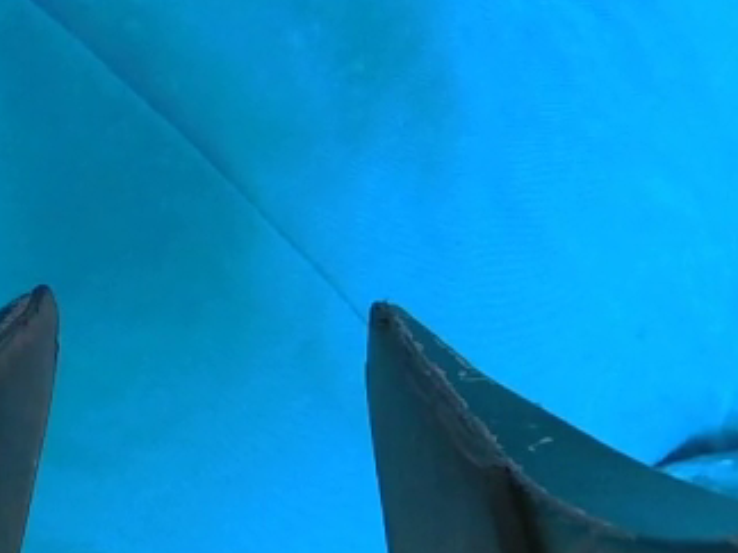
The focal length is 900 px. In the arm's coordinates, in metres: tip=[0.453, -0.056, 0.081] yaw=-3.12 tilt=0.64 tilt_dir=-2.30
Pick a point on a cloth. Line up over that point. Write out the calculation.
Cloth: at (235, 3)
Spot straight below the gripper: (96, 186)
Gap right in the picture ≈ 0.034 m
Gap up in the picture ≈ 0.038 m
Picture right, in the arm's axes = (cos(yaw), sin(yaw)) = (cos(-3.12), sin(-3.12)) = (-1.000, -0.022)
Picture up, in the arm's axes = (-sin(yaw), cos(yaw)) = (0.022, -1.000)
Move = gap right * picture right + gap up * picture up = 0.034 * (-1.000, -0.022) + 0.038 * (0.022, -1.000) = (-0.033, -0.039) m
New position = tip + move = (0.453, -0.056) + (-0.033, -0.039) = (0.420, -0.095) m
Distance to move = sqrt((-0.033)^2 + (-0.039)^2) = 0.051 m
Already lined up (within 0.02 m)? 0.051 >= 0.02, so no
